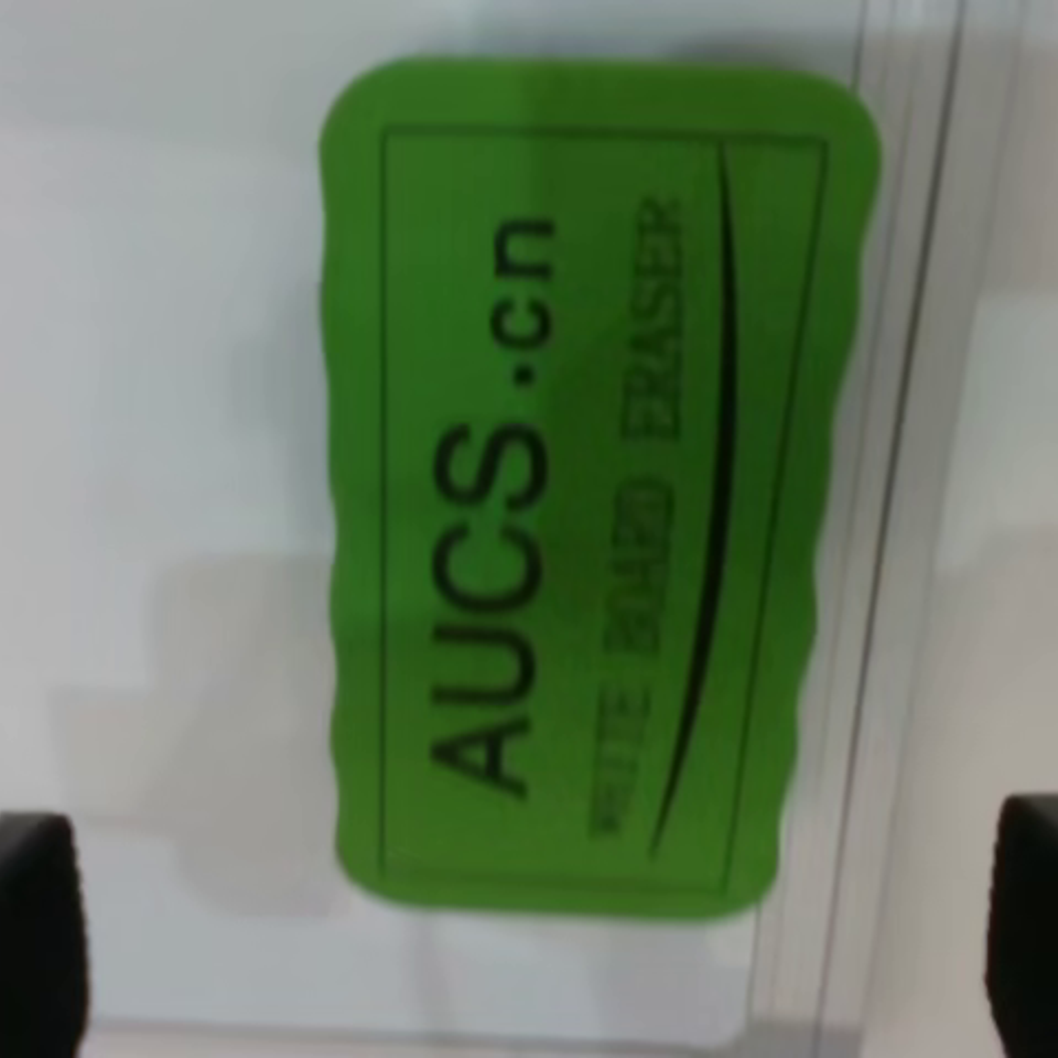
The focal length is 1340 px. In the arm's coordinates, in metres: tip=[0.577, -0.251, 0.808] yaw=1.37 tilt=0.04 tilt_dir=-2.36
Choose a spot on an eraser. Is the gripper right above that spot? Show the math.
Eraser: at (594, 488)
Spot straight below the gripper: (518, 596)
Error right in the image ≈ 0.009 m
Error up in the image ≈ 0.015 m
Image right, in the arm's axes = (cos(yaw), sin(yaw)) = (cos(1.37), sin(1.37)) = (0.199, 0.980)
Image up, in the arm's axes = (-sin(yaw), cos(yaw)) = (-0.980, 0.199)
Move = error right · image right + error up · image up = 0.009 · (0.199, 0.980) + 0.015 · (-0.980, 0.199) = (-0.013, 0.012) m
New position = tip + move = (0.577, -0.251) + (-0.013, 0.012) = (0.564, -0.239) m
Distance to move = √((-0.013)² + 0.012²) = 0.018 m
Lined up (within 0.02 m)? 0.018 < 0.02, so yes
